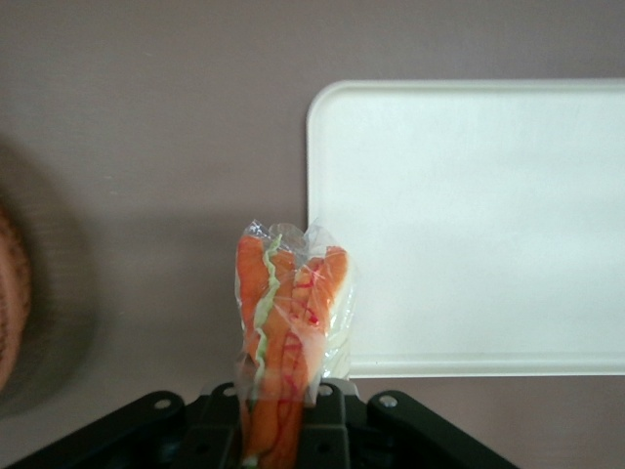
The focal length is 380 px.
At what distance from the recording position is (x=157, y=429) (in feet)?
0.338

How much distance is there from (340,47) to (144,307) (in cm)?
29.4

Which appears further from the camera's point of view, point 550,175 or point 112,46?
point 550,175

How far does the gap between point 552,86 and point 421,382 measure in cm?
29.4

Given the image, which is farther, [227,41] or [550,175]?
[550,175]

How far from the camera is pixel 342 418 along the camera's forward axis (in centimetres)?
10.2

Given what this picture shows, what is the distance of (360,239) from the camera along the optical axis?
0.345 metres

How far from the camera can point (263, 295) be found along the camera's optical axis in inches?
5.70

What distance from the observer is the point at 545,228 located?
0.344 m

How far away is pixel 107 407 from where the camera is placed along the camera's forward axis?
0.382 meters

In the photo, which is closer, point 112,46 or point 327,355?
point 327,355

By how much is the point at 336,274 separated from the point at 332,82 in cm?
21.7

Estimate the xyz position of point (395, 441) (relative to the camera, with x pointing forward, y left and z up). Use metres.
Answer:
(0.100, -0.021, -0.054)

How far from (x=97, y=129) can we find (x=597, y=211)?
45.0 centimetres

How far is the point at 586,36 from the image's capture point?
0.312m

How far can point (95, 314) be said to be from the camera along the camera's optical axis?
0.361 metres

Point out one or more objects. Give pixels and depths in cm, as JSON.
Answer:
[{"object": "wrapped sandwich", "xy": [289, 333], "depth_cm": 12.8}]

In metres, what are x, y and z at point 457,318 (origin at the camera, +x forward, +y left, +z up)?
(0.361, -0.136, -0.075)
